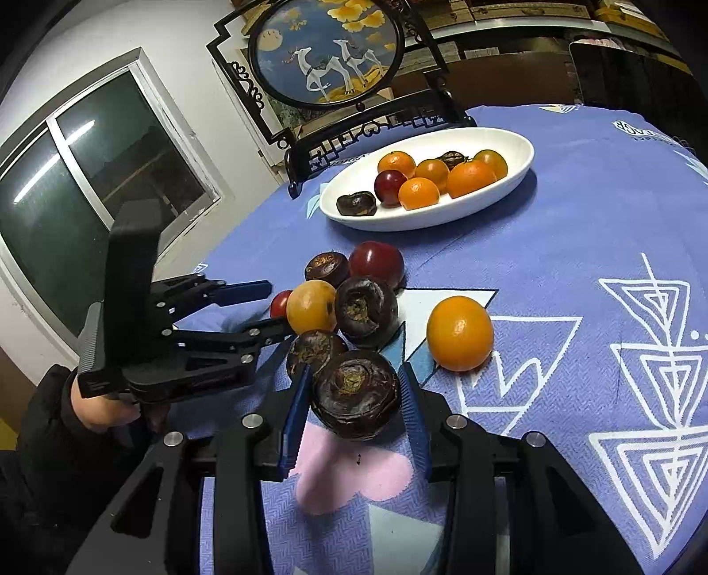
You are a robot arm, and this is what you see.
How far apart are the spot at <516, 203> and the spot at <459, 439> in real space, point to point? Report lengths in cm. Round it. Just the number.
23
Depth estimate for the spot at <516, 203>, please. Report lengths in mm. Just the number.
210
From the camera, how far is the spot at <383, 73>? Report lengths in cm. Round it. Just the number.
39
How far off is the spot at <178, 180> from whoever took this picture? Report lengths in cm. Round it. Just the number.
111
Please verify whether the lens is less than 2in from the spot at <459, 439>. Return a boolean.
False
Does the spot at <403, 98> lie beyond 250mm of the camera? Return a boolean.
True
